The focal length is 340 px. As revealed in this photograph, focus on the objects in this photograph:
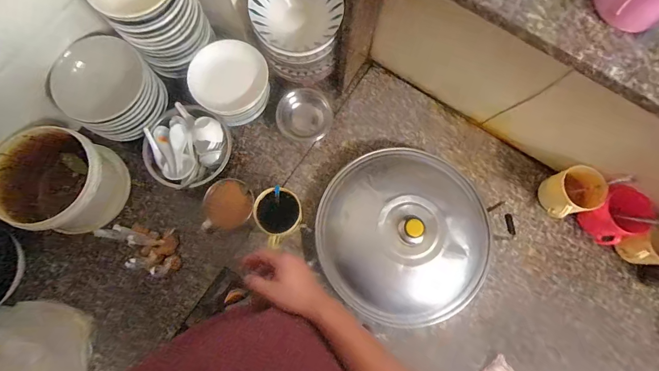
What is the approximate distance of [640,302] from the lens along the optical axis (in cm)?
75.5

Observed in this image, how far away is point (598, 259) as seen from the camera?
0.78m

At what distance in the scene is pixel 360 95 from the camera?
86.9cm

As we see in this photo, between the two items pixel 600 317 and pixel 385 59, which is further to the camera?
pixel 385 59

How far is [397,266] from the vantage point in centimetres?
70.3

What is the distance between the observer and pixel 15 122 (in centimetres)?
71.0

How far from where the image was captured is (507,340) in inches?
28.53

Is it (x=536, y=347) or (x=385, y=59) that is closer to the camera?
(x=536, y=347)

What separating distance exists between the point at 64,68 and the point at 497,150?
988 millimetres

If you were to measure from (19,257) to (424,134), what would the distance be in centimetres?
94.8

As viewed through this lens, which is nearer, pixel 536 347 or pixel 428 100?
pixel 536 347

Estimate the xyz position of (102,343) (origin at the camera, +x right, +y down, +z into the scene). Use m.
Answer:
(-0.494, 0.346, 0.739)

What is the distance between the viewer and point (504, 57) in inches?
34.31

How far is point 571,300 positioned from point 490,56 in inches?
24.35

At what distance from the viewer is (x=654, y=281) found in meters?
0.76

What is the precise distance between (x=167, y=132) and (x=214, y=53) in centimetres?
21.5

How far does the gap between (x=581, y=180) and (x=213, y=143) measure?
81.4 cm

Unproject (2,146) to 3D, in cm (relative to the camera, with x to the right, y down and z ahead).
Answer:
(-69.1, -8.3, 71.7)

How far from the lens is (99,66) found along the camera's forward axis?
0.74 m

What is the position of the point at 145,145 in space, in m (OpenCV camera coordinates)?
(-0.416, -0.090, 0.765)

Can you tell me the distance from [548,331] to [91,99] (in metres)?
1.12
